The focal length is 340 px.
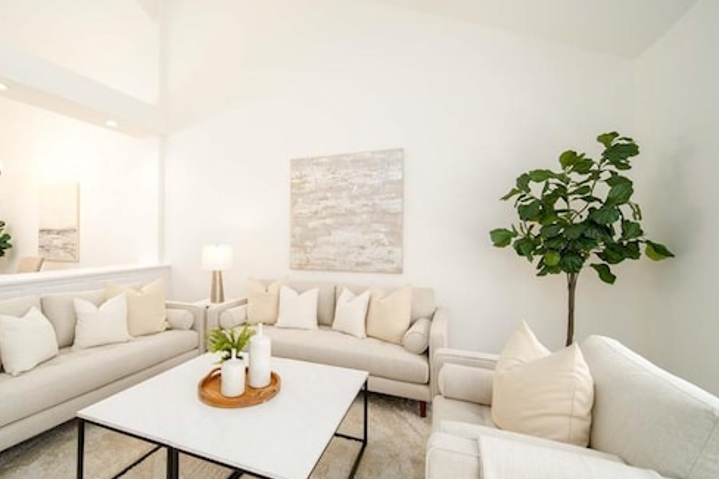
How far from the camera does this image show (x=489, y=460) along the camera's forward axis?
1.01 metres

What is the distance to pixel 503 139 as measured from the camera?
301cm

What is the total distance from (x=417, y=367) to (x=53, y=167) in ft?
17.1

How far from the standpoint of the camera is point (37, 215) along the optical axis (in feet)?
13.9

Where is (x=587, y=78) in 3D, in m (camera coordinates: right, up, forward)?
(1.70, 1.23, 2.86)

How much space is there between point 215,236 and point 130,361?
1.74 m

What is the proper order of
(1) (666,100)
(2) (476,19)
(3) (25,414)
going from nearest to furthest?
(3) (25,414)
(1) (666,100)
(2) (476,19)

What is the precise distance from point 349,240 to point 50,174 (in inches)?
169

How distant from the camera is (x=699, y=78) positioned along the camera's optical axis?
2.21 metres

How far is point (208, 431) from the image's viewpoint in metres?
1.33

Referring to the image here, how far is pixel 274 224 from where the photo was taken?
3519mm

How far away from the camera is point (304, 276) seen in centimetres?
343

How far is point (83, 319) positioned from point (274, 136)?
2353 mm

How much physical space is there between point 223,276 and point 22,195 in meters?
3.56

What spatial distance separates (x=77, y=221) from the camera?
4.01 metres

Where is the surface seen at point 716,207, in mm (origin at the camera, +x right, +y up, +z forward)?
(1857, 175, 2087)

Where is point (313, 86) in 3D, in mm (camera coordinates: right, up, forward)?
(-497, 1540, 3373)

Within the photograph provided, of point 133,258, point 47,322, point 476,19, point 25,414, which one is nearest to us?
point 25,414

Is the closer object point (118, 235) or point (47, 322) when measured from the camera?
point (47, 322)

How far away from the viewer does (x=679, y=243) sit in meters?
2.35

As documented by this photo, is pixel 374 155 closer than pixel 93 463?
No

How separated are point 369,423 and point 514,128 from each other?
8.33ft
